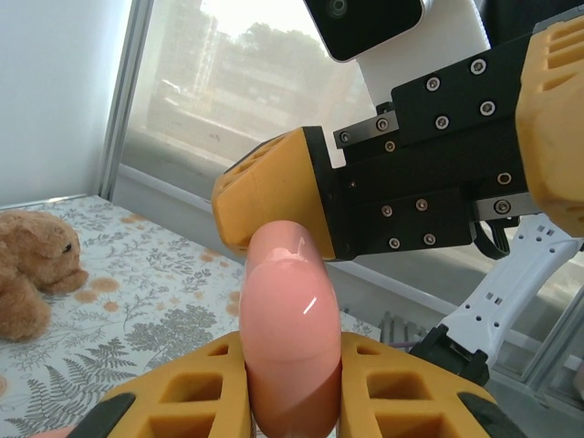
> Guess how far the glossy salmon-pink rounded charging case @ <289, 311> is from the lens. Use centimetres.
6.7 centimetres.
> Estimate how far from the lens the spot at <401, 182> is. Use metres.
0.153 metres.
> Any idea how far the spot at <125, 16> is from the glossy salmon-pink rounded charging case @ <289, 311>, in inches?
36.4 inches.
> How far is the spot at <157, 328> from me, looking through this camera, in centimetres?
49.1 centimetres.
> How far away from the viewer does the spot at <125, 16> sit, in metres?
0.784 metres.
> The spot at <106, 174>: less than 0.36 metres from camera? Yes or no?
No.
